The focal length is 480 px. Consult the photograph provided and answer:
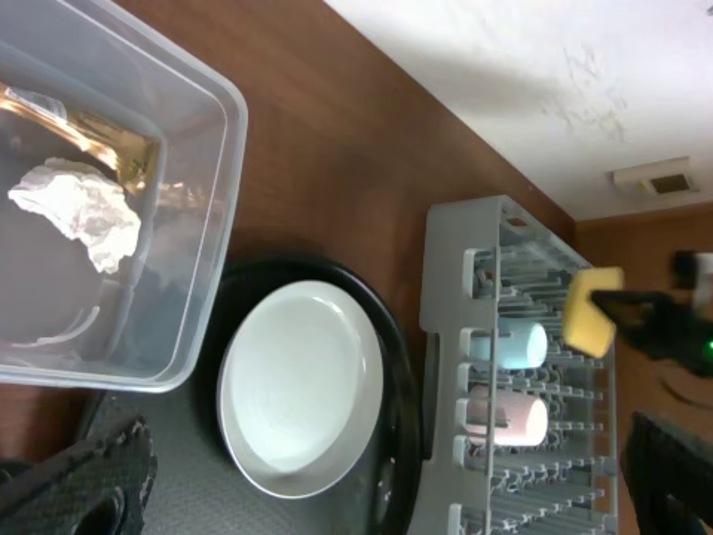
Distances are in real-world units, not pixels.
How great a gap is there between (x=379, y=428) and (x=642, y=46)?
0.531 meters

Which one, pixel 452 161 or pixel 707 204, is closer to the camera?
pixel 452 161

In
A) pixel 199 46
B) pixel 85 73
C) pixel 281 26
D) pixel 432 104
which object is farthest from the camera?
pixel 432 104

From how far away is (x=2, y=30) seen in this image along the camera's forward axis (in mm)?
275

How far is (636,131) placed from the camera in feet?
2.298

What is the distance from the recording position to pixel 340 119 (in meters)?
0.530

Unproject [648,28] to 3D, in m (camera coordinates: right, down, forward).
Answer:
(0.325, -0.266, 0.511)

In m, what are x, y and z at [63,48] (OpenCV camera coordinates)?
(-0.164, -0.123, 0.281)

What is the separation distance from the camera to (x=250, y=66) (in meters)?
0.447

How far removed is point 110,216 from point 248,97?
0.185 m

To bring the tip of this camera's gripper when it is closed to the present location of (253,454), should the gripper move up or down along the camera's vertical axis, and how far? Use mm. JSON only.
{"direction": "down", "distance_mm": 121}

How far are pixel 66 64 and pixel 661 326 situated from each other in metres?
0.577

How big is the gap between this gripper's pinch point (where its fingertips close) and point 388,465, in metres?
0.472

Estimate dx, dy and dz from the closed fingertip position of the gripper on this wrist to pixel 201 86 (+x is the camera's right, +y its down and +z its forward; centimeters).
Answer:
(-9.9, -14.2, 20.2)

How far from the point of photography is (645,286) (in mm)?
954

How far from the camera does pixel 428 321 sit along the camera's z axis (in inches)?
23.19

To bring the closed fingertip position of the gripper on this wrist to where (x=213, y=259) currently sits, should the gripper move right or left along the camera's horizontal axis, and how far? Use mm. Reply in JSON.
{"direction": "left", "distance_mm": 88}

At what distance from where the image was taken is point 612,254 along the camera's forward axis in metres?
1.019

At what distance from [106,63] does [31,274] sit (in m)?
0.133

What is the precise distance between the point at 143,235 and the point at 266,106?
0.184 metres

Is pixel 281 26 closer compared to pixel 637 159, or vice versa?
pixel 281 26

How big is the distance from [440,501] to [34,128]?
492mm

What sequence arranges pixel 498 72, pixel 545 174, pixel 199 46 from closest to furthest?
1. pixel 199 46
2. pixel 498 72
3. pixel 545 174

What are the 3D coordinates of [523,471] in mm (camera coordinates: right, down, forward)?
(200, 245, 561)

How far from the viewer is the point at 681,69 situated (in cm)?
56.3

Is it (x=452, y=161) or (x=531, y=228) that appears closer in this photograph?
(x=531, y=228)

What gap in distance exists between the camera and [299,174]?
0.479 meters
